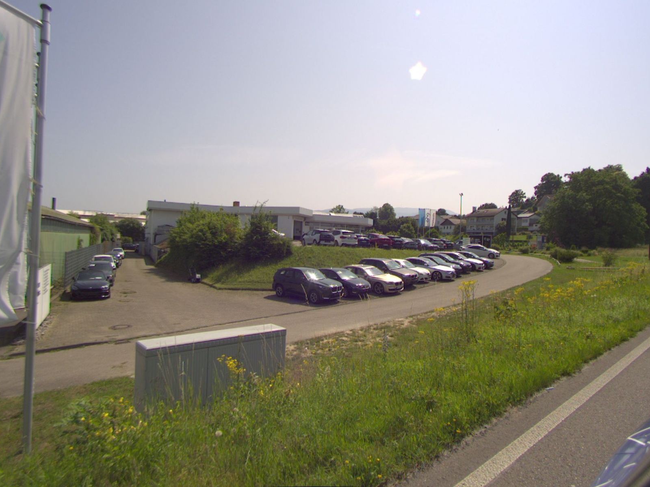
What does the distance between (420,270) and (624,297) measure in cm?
1888

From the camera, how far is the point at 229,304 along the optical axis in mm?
20039

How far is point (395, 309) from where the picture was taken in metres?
19.0

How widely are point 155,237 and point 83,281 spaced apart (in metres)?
41.8

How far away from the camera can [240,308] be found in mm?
19275

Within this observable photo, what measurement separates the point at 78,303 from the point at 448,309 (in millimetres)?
17709

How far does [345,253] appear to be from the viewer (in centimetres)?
3220

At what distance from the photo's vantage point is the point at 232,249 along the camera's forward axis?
29924 mm

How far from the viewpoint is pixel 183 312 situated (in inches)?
711

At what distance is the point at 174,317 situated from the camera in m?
17.1

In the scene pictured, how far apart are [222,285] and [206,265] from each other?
6.24 meters

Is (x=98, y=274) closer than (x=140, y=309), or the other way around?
(x=140, y=309)

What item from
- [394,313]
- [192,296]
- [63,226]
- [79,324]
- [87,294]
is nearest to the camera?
[79,324]

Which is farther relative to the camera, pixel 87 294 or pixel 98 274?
pixel 98 274

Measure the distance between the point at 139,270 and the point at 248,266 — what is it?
14986mm

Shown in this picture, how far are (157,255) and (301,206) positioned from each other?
24154mm

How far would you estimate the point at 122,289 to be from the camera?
24704mm

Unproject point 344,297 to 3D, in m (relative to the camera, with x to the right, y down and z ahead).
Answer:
(1.09, 2.93, 22.70)

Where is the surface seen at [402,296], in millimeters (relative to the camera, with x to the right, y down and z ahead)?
(4481, 2914, 23438)

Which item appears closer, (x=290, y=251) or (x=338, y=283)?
(x=338, y=283)

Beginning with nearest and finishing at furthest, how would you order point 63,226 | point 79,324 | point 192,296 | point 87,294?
point 79,324
point 87,294
point 192,296
point 63,226

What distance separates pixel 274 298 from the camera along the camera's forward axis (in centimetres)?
2227

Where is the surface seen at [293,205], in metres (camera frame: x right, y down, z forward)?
(-4.89, -5.68, 63.24)
